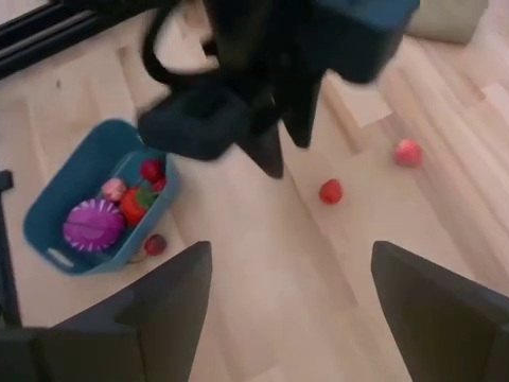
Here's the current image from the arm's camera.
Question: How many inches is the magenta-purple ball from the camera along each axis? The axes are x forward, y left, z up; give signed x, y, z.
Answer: 13.7, 6.8, -1.4

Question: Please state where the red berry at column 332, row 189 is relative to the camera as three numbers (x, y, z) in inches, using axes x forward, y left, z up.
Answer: 13.9, -2.7, 0.2

